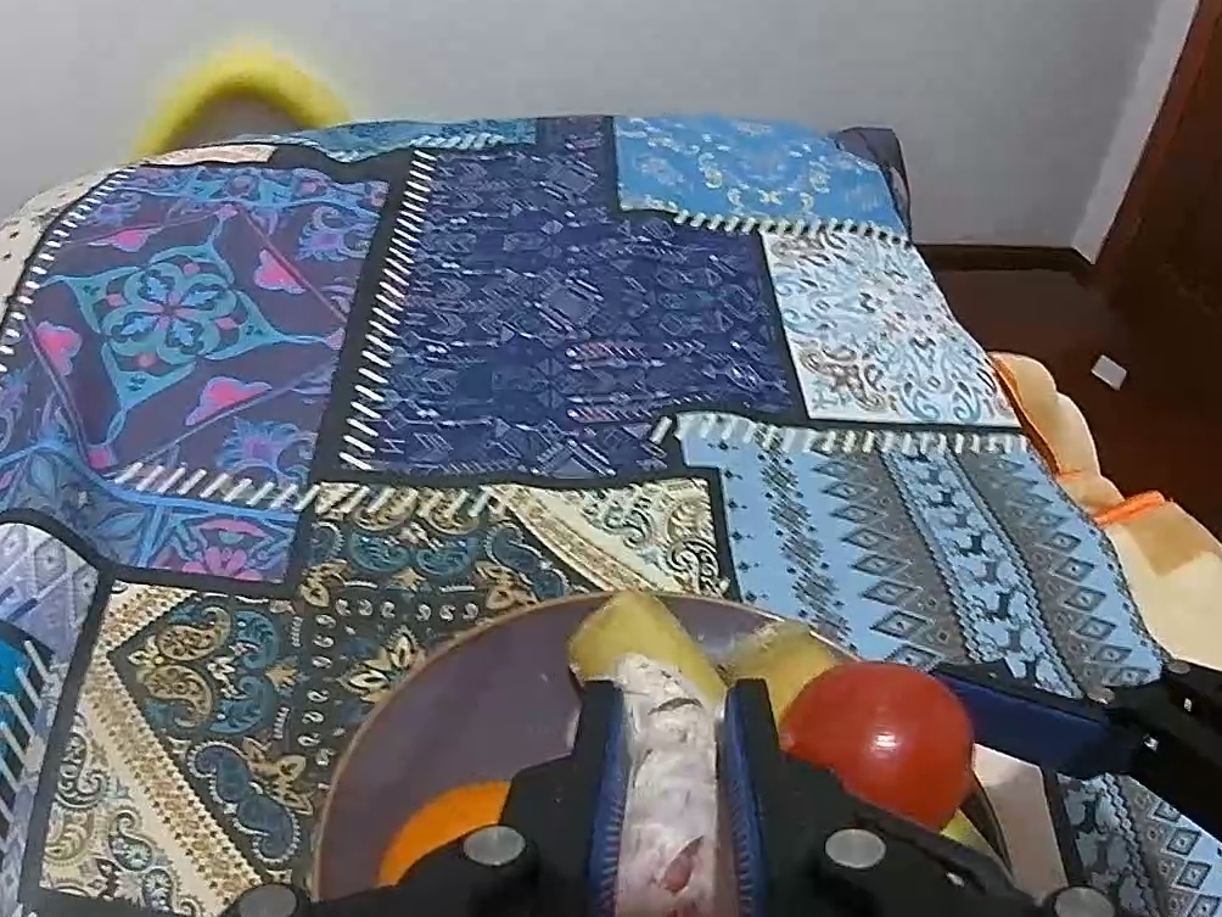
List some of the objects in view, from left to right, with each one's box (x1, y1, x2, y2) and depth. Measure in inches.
- yellow chair: [134, 41, 351, 157], 31.9 in
- orange fruit: [376, 781, 509, 885], 5.6 in
- yellow-green fruit: [567, 592, 725, 711], 8.5 in
- yellow-green fruit: [721, 622, 843, 721], 8.5 in

